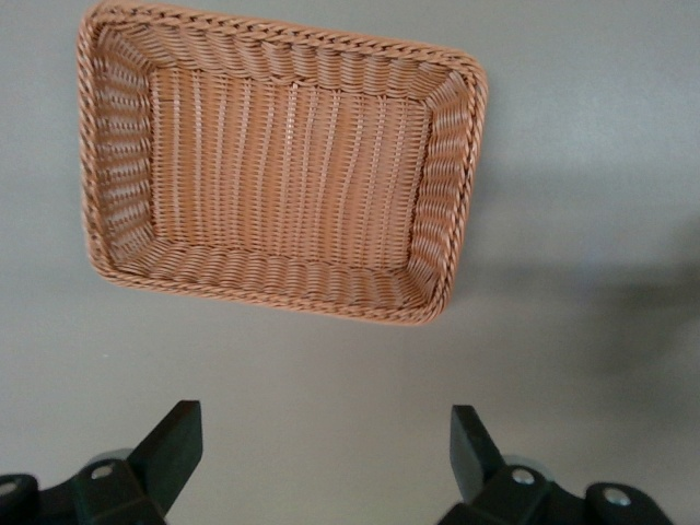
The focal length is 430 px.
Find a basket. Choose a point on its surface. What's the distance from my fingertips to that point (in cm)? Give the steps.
Where the fingertips would meet: at (326, 427), depth ≈ 16.4 cm
Basket: at (458, 197), depth ≈ 37.7 cm
Forward = object depth - fingertip depth = 37.7 - 16.4 = 21.3 cm
Right of the fingertips ≈ 10.4 cm
Down from the fingertips ≈ -12.4 cm
Distance = √(forward² + right² + down²) = √(21.3² + 10.4² + (-12.4)²) = 26.8 cm
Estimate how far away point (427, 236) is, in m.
0.424
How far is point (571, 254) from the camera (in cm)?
44.8
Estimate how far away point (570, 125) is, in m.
0.415
